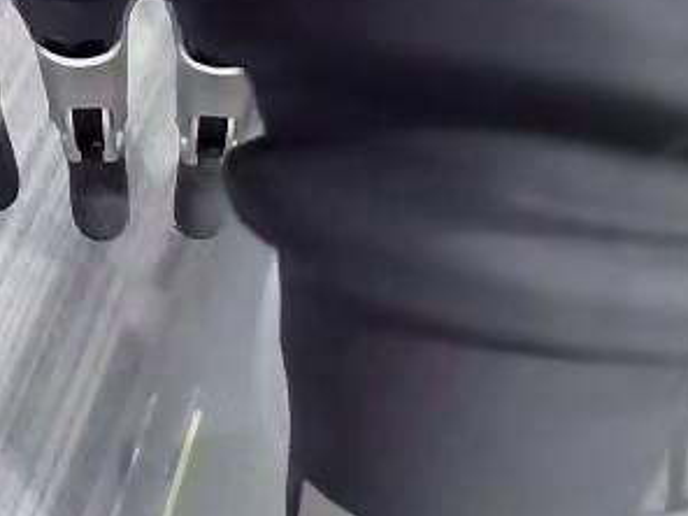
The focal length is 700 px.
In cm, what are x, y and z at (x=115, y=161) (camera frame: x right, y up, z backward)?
(-5.6, 2.4, -16.8)

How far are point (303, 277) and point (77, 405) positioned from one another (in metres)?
0.566

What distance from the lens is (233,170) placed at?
0.067 m

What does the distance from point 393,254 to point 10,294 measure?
0.586 m

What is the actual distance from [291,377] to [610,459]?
0.093 feet

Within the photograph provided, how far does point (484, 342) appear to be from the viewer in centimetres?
5.4

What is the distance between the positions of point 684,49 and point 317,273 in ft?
0.095

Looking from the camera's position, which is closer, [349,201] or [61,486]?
[349,201]

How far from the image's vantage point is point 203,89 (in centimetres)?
13.5

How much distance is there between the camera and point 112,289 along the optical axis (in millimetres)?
613

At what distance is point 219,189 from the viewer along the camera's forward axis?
0.528 feet

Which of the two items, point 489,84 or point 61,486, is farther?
point 61,486

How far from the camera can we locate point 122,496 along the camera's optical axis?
0.563 metres

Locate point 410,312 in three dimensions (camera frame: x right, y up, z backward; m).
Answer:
(0.005, -0.004, -0.055)

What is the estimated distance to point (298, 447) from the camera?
0.070m

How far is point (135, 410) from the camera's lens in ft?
1.940

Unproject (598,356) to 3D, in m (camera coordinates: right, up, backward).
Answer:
(0.019, -0.008, -0.056)

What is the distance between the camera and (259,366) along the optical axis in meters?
0.516

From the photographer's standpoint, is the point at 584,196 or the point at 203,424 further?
the point at 203,424

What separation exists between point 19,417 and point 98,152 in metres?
0.457
